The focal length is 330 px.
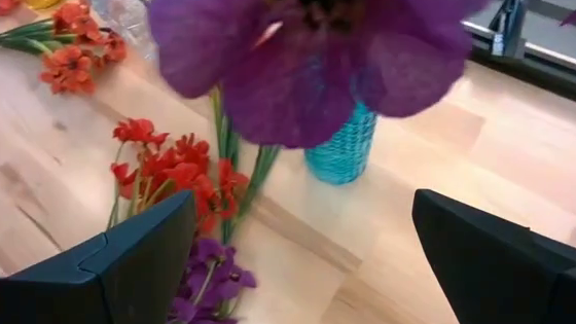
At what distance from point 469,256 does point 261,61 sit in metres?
0.077

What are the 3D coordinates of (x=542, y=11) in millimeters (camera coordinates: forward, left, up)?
(304, -235, 138)

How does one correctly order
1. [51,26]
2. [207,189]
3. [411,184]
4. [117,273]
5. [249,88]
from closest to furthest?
[117,273]
[249,88]
[207,189]
[411,184]
[51,26]

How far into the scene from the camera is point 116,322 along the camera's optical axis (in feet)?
0.209

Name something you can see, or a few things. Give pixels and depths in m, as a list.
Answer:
- teal vase (342, 153): 0.231 m

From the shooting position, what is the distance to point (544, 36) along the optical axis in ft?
0.969

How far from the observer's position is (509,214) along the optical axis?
0.262 meters

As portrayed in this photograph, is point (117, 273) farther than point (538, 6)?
No

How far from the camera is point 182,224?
0.306 feet

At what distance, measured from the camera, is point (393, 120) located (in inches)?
11.95

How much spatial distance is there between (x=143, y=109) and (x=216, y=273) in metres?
0.194

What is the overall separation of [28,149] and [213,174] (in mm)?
214

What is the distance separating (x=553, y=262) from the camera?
63 mm

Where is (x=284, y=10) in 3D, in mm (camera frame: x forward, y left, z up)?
(95, 1, 44)

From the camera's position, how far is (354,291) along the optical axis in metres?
0.257

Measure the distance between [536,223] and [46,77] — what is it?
48.4cm

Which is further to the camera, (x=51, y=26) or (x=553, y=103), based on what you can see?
(x=51, y=26)

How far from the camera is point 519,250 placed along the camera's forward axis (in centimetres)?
6.8
